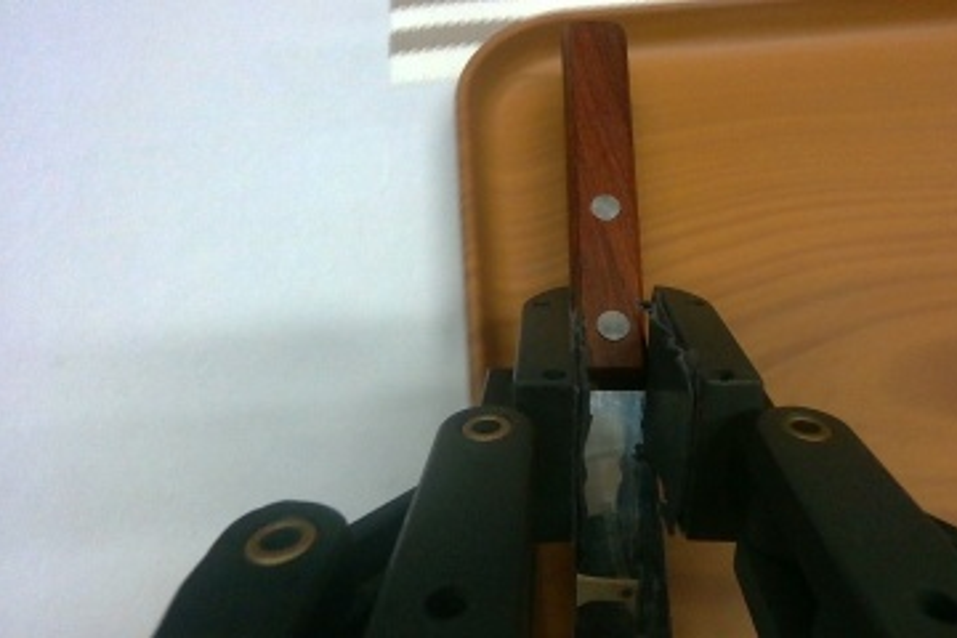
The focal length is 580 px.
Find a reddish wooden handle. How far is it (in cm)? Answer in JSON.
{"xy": [607, 288], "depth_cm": 9.9}
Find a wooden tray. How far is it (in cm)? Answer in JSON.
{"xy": [881, 139], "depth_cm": 15.7}
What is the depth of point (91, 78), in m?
0.178
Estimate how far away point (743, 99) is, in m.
0.164
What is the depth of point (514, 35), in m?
0.162
